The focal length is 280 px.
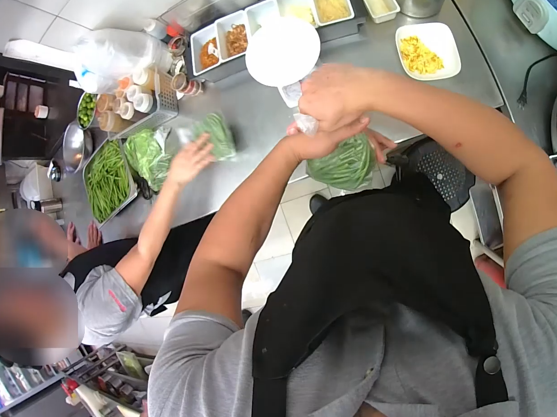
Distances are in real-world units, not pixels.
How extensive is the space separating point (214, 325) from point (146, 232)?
1.520 feet

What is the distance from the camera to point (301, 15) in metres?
0.59

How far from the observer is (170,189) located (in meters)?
0.69

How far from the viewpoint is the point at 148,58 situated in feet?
2.20

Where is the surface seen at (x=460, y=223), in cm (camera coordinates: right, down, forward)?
(91.3, 9.5, 119.1)

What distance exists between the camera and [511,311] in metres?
0.16

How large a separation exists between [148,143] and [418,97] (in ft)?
2.55

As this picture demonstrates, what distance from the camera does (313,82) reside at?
336 mm

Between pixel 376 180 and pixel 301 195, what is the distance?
1.436ft

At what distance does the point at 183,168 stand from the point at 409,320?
0.62m

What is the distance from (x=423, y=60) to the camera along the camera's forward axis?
521 millimetres

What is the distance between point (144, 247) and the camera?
0.67 metres

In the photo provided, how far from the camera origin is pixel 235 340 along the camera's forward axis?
271 millimetres

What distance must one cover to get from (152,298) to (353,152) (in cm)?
82.4

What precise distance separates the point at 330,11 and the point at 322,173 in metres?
0.45

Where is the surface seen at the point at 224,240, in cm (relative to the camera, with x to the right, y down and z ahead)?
(-8.4, 5.0, 42.5)

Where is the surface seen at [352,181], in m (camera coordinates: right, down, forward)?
(0.117, -0.042, 0.424)

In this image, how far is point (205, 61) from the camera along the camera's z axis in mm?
675
